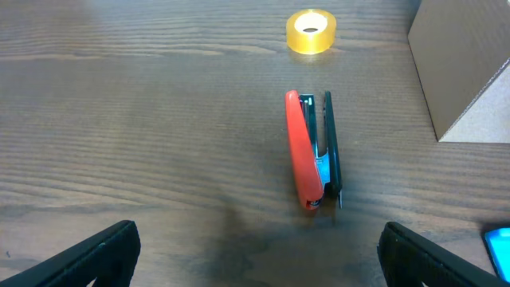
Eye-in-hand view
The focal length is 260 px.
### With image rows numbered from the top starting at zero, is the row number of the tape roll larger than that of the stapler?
no

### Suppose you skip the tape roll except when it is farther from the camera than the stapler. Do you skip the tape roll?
no

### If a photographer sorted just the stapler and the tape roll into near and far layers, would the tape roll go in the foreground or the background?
the background

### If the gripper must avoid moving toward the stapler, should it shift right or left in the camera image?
left

